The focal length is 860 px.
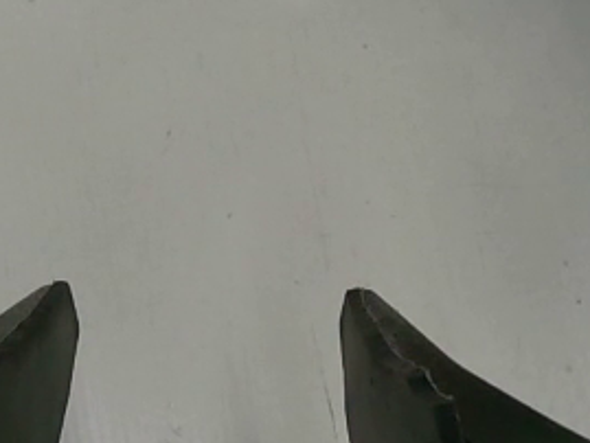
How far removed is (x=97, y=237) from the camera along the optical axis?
1.007ft

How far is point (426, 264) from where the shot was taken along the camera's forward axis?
0.305m

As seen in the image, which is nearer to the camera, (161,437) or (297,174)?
(161,437)

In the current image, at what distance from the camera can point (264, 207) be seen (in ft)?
1.024

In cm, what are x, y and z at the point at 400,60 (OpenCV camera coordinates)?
(4.0, -6.2, 33.3)

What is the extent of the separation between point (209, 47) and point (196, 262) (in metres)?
0.088

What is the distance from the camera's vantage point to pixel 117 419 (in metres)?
0.285

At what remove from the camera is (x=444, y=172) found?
1.040 ft

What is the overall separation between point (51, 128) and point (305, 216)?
0.337ft

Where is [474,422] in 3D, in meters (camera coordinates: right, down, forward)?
(0.019, 0.021, 0.091)

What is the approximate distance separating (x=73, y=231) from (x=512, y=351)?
159 mm

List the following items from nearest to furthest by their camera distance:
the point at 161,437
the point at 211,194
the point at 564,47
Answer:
the point at 161,437 → the point at 211,194 → the point at 564,47

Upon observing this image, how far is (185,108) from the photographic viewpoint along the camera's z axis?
0.325 metres

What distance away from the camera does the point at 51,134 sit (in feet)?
1.054

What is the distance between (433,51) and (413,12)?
19 mm

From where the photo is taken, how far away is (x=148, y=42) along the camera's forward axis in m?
0.335

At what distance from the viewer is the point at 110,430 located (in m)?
0.284

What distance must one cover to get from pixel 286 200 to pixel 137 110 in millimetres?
68

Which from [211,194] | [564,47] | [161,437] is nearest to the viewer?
[161,437]

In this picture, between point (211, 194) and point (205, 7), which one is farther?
point (205, 7)

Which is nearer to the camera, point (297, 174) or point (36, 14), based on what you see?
point (297, 174)

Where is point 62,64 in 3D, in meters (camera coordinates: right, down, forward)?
(-0.091, -0.062, 0.332)
